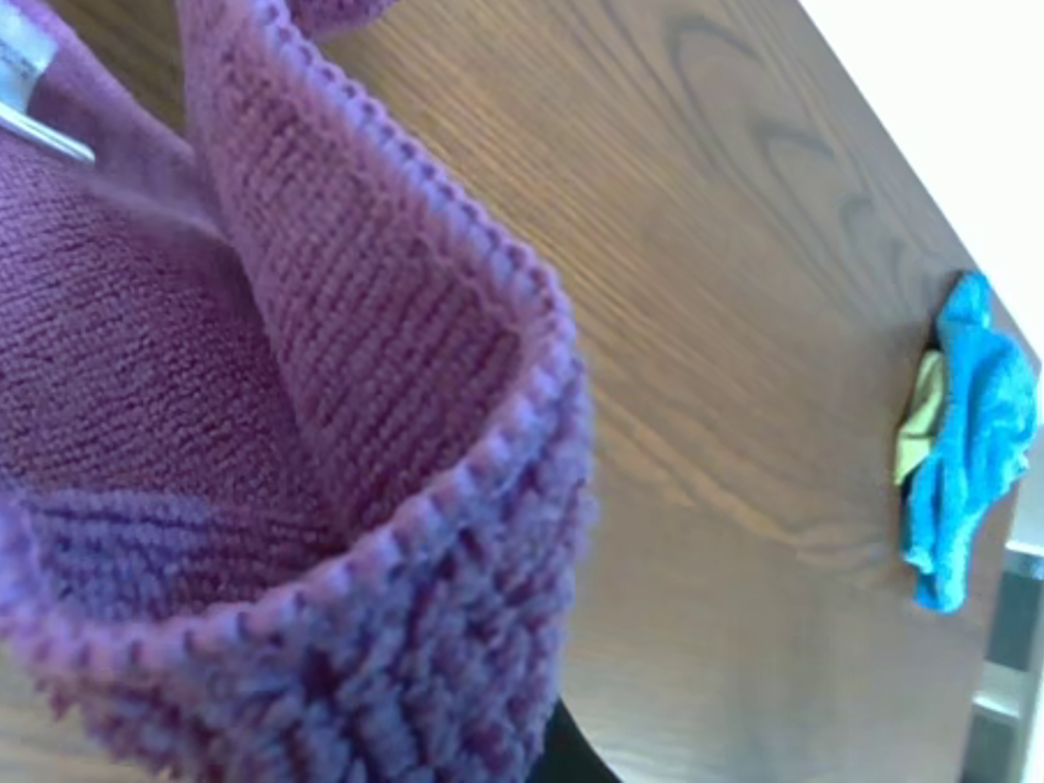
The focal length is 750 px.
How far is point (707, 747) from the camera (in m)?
0.506
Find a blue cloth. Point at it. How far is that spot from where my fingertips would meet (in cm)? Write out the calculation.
Where the fingertips would meet: at (425, 634), depth ≈ 9.5 cm
Blue cloth: at (973, 463), depth ≈ 63.0 cm
Forward = object depth − fingertip depth = 63.0 − 9.5 = 53.5 cm
Right of the fingertips ≈ 45.9 cm
Down from the fingertips ≈ 4.6 cm
Distance = √(forward² + right² + down²) = √(53.5² + 45.9² + 4.6²) = 70.6 cm
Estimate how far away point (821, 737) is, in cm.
61.0
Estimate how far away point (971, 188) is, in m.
0.656
